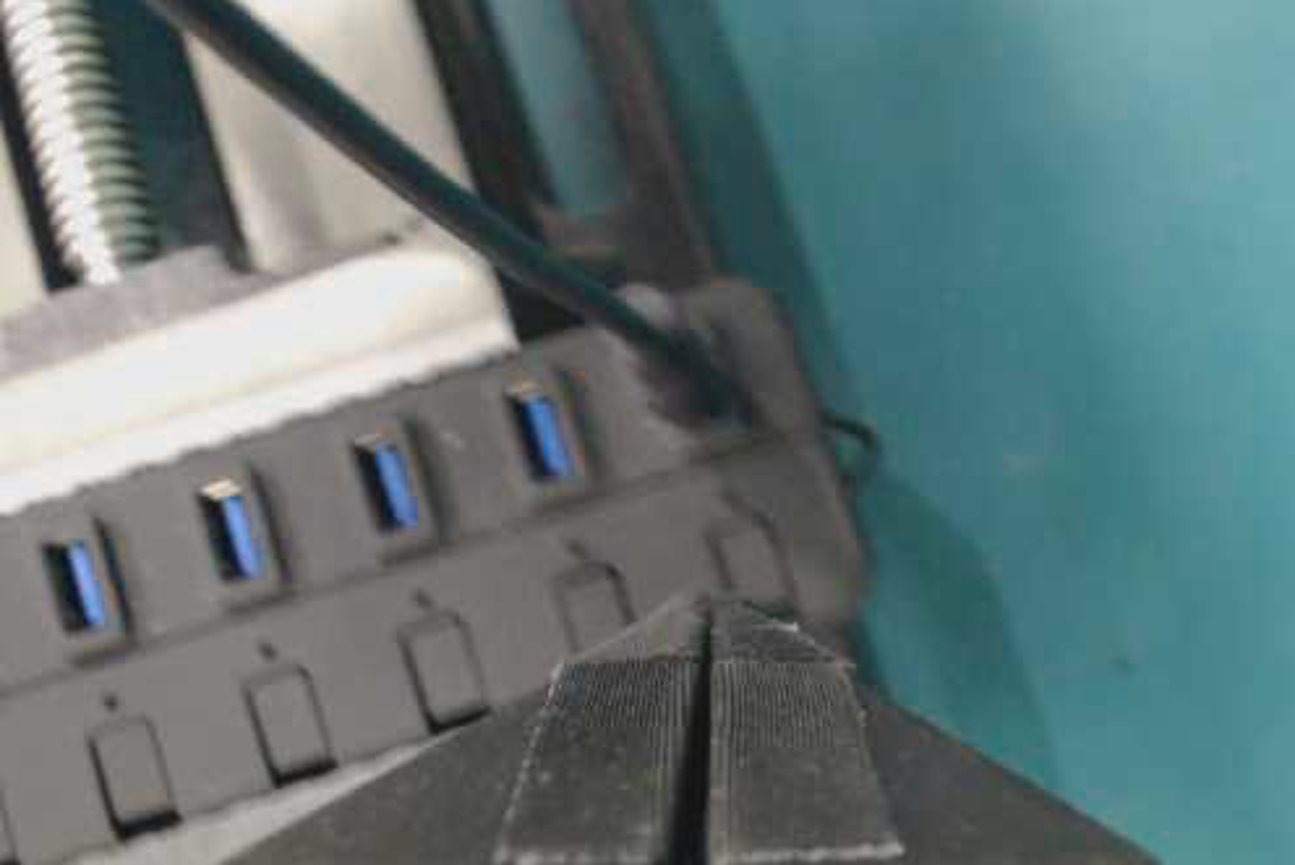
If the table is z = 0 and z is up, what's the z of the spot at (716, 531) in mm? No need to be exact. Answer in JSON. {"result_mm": 55}
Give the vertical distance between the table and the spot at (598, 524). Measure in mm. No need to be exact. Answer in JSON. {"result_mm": 56}
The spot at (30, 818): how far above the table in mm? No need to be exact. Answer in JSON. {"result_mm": 59}
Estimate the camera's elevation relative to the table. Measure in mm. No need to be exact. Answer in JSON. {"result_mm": 270}
